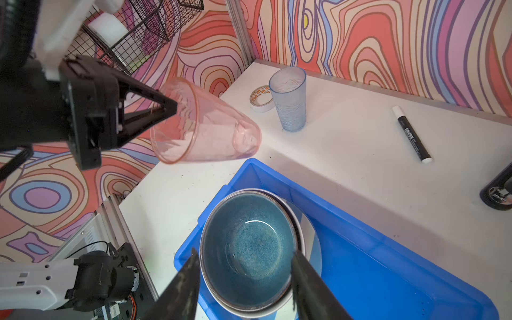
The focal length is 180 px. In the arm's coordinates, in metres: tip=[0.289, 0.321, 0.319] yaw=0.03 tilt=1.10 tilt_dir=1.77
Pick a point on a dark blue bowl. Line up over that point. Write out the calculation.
Dark blue bowl: at (248, 246)
Spot straight below the gripper: (286, 278)
Gap right in the image: about -0.064 m
Gap up in the image: about 0.047 m
Image right, in the arm's axes = (cos(yaw), sin(yaw)) = (cos(0.03), sin(0.03)) = (1.000, 0.030)
Image up, in the arm's axes = (-sin(yaw), cos(yaw)) = (-0.030, 1.000)
Move = gap right * image right + gap up * image up = -0.064 * (1.000, 0.030) + 0.047 * (-0.030, 1.000) = (-0.065, 0.045) m
Goal = tip + move = (0.289, 0.321) + (-0.065, 0.045) = (0.224, 0.366) m
Distance to move = sqrt((-0.065)^2 + 0.045^2) = 0.079 m
Lined up before moving (within 0.02 m)? 0.079 >= 0.02, so no
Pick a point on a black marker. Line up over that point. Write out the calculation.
Black marker: at (425, 158)
Spot straight below the gripper: (286, 278)
Gap right in the image: about 0.280 m
Gap up in the image: about 0.184 m
Image right, in the arm's axes = (cos(yaw), sin(yaw)) = (cos(0.03), sin(0.03)) = (1.000, 0.030)
Image up, in the arm's axes = (-sin(yaw), cos(yaw)) = (-0.030, 1.000)
Move = gap right * image right + gap up * image up = 0.280 * (1.000, 0.030) + 0.184 * (-0.030, 1.000) = (0.274, 0.192) m
Goal = tip + move = (0.289, 0.321) + (0.274, 0.192) = (0.563, 0.513) m
Distance to move = sqrt(0.274^2 + 0.192^2) = 0.335 m
Lined up before moving (within 0.02 m)? 0.335 >= 0.02, so no
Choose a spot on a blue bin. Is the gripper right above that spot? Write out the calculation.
Blue bin: at (383, 282)
Spot straight below the gripper: (286, 278)
Gap right in the image: about 0.137 m
Gap up in the image: about -0.004 m
Image right, in the arm's axes = (cos(yaw), sin(yaw)) = (cos(0.03), sin(0.03)) = (1.000, 0.030)
Image up, in the arm's axes = (-sin(yaw), cos(yaw)) = (-0.030, 1.000)
Move = gap right * image right + gap up * image up = 0.137 * (1.000, 0.030) + (-0.004) * (-0.030, 1.000) = (0.137, 0.000) m
Goal = tip + move = (0.289, 0.321) + (0.137, 0.000) = (0.426, 0.321) m
Distance to move = sqrt(0.137^2 + 0.000^2) = 0.137 m
Lined up (within 0.02 m)? 0.137 >= 0.02, so no
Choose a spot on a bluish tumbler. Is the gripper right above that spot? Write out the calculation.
Bluish tumbler: at (287, 83)
Spot straight below the gripper: (286, 278)
Gap right in the image: about 0.053 m
Gap up in the image: about 0.391 m
Image right, in the arm's axes = (cos(yaw), sin(yaw)) = (cos(0.03), sin(0.03)) = (1.000, 0.030)
Image up, in the arm's axes = (-sin(yaw), cos(yaw)) = (-0.030, 1.000)
Move = gap right * image right + gap up * image up = 0.053 * (1.000, 0.030) + 0.391 * (-0.030, 1.000) = (0.041, 0.393) m
Goal = tip + move = (0.289, 0.321) + (0.041, 0.393) = (0.330, 0.714) m
Distance to move = sqrt(0.041^2 + 0.393^2) = 0.395 m
Lined up (within 0.02 m)? 0.395 >= 0.02, so no
